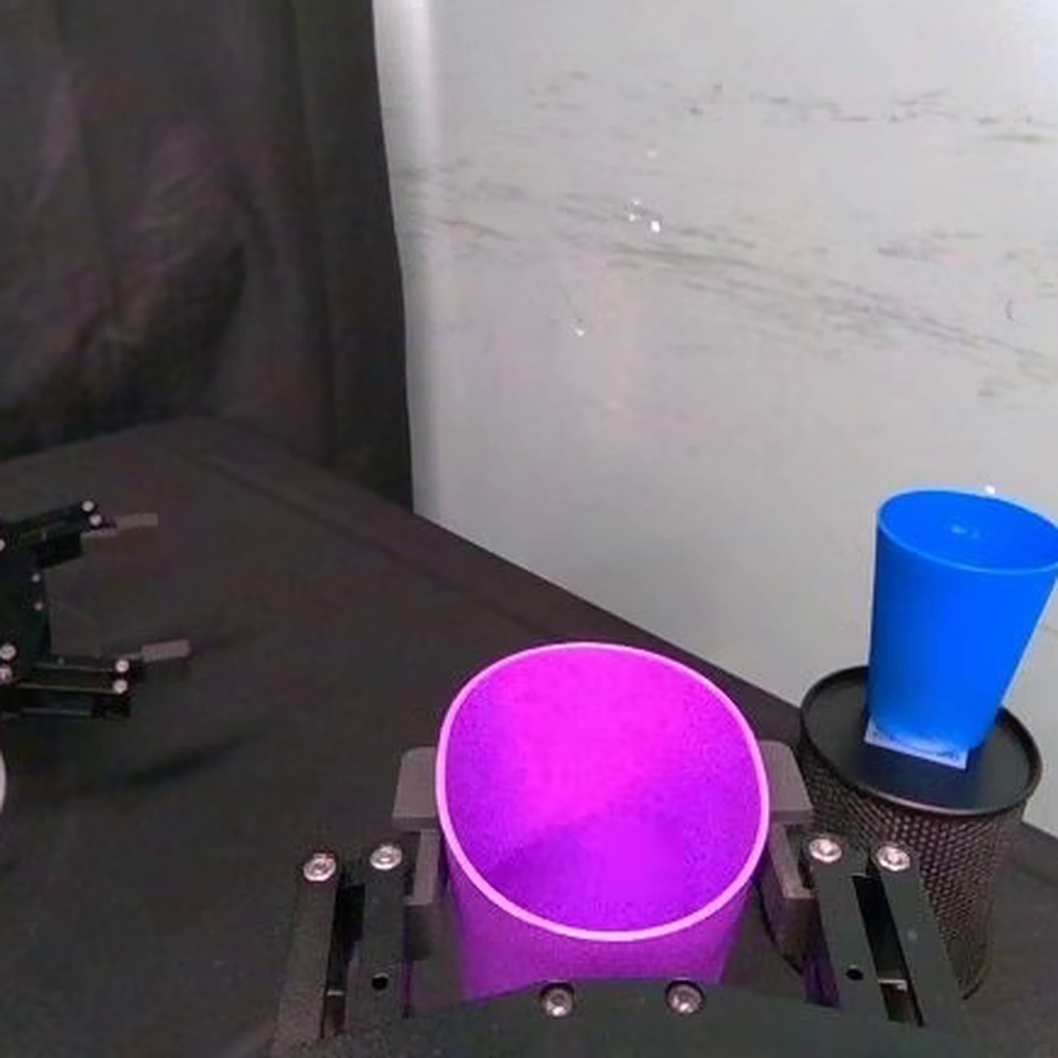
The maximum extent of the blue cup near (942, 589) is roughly 9.6 cm.
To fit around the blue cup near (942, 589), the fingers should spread 5.2 cm.
